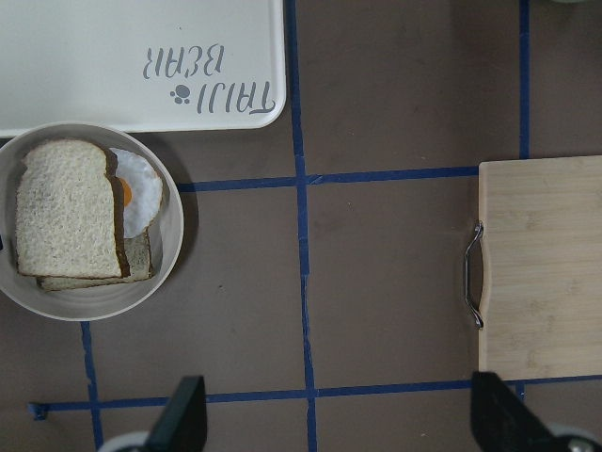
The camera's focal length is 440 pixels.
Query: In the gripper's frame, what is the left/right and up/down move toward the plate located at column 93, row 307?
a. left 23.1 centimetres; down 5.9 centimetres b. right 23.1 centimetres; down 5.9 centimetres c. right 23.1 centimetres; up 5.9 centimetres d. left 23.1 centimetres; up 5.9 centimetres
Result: a
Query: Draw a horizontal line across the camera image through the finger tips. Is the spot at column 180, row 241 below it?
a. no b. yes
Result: a
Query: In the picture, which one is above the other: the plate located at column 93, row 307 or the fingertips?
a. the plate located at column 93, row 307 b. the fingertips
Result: a
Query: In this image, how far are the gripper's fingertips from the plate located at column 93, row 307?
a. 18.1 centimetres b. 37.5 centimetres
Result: b
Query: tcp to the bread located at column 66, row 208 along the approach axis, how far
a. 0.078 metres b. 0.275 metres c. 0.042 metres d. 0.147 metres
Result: b
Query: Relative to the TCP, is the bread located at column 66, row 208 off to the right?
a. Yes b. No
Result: b
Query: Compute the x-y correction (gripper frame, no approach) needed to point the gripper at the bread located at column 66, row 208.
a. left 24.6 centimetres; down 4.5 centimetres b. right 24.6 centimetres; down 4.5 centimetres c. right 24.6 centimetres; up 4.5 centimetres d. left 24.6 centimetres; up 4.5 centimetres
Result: d
